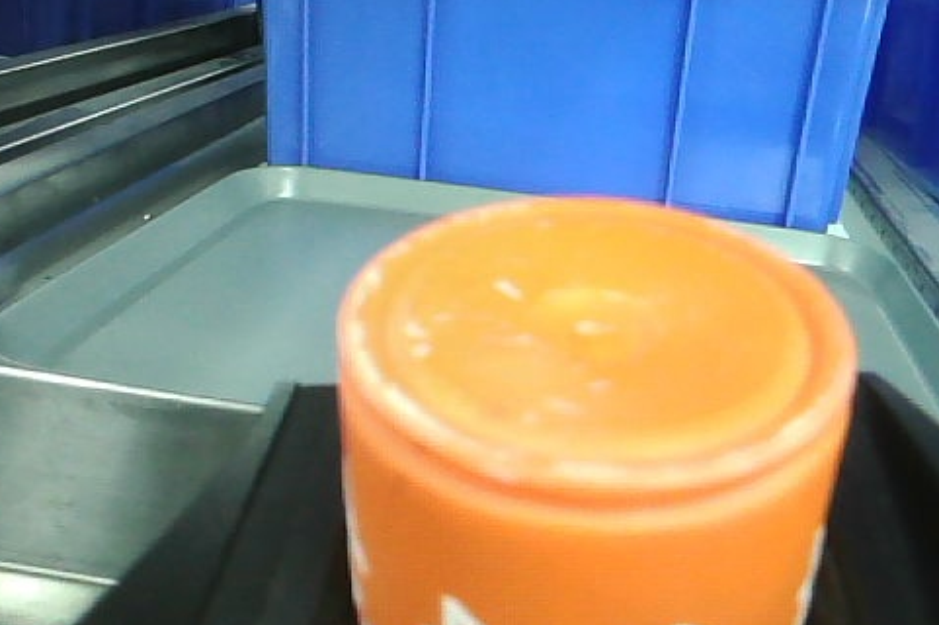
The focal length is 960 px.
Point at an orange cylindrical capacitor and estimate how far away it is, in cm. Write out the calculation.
Pixel: (600, 368)
Endpoints: (342, 438), (846, 438)
Size in pixels = 846 - 342 = 504 px
Real size ~ 4.2 cm
Depth = focal length * real size / size in pixels = 960 * 4.2 / 504 = 8.0 cm
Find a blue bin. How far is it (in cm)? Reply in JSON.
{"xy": [565, 55], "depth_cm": 51.4}
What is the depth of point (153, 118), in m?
0.578
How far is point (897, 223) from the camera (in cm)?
56.0
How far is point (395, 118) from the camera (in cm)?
53.4
